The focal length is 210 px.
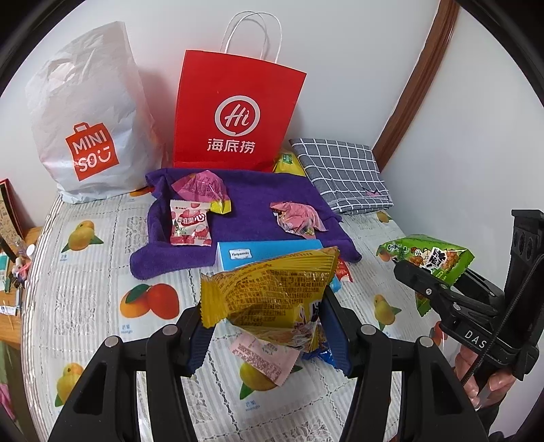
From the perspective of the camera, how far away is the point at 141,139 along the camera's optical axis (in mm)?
283

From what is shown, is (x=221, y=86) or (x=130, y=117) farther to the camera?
(x=221, y=86)

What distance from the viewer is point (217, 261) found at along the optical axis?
0.875 ft

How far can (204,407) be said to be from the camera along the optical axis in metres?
0.164

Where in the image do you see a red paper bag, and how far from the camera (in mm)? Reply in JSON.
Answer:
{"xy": [235, 112], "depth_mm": 329}

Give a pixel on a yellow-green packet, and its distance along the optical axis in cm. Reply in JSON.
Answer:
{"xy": [287, 163], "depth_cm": 49.0}

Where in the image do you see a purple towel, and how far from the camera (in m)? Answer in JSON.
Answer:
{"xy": [258, 204], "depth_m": 0.421}

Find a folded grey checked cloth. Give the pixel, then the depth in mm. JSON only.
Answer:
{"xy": [343, 173], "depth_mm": 554}

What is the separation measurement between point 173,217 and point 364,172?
0.576 meters

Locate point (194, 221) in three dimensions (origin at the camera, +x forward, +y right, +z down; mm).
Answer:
(312, -115, -23)

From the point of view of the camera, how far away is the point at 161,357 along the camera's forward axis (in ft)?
0.179

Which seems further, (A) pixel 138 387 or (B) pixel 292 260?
(A) pixel 138 387

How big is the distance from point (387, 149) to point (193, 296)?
78.5 cm

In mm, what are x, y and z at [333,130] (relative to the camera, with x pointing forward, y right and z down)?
(565, 202, -326)

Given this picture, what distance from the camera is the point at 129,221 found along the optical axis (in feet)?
0.984

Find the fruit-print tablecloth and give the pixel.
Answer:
(85, 299)

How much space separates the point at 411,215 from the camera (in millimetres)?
633

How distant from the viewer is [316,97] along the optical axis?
461 millimetres

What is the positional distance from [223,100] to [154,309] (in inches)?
13.61

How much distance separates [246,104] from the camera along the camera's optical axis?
32.3 cm

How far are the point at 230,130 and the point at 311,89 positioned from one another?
26.9 centimetres

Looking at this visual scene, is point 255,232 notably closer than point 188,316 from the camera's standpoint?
No

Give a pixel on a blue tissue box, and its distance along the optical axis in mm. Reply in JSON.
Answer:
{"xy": [262, 251], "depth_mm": 265}
